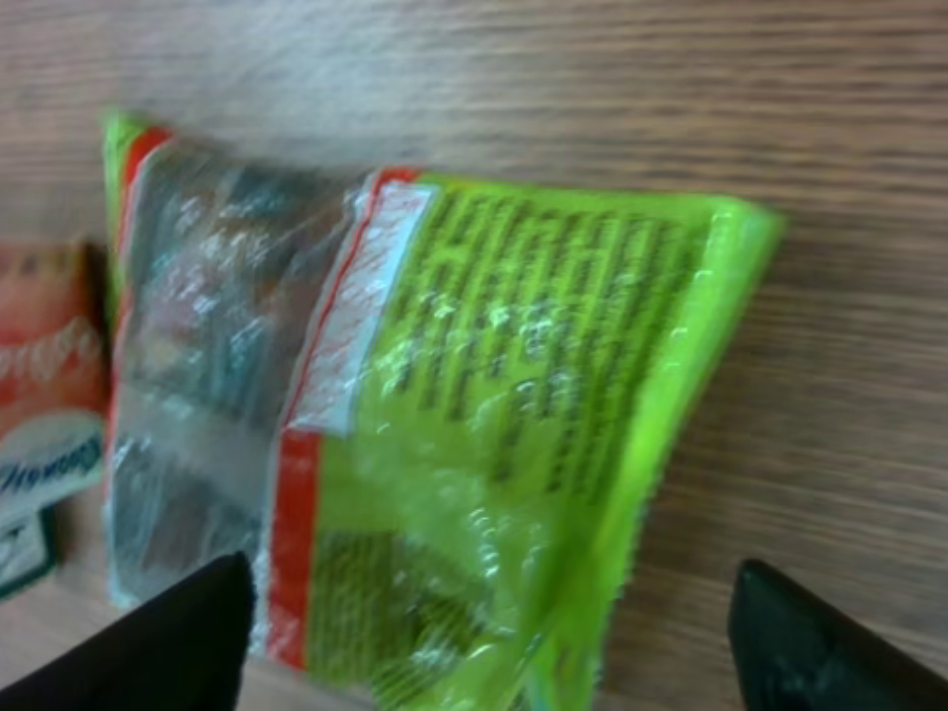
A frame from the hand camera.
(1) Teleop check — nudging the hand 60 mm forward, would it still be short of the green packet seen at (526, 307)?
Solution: no
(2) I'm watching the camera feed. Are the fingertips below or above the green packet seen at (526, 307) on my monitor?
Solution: below
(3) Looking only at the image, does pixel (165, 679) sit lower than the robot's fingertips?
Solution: yes
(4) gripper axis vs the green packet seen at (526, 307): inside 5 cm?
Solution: yes
